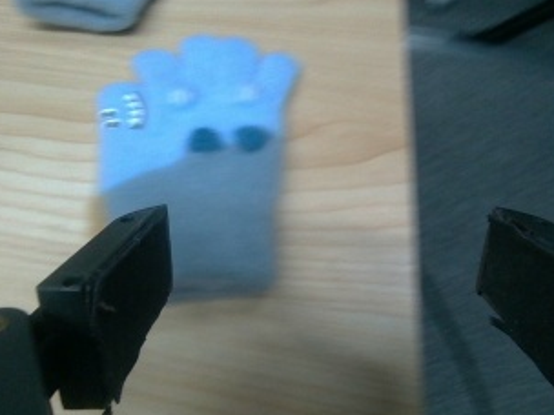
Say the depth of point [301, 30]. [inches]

8.4 inches.

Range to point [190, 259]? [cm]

12.7 centimeters.

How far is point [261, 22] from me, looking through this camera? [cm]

21.5 centimeters.

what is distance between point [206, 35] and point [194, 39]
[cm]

0.7 centimeters.

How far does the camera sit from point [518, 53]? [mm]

1140 millimeters.

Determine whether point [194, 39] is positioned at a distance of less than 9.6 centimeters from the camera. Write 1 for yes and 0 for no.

0

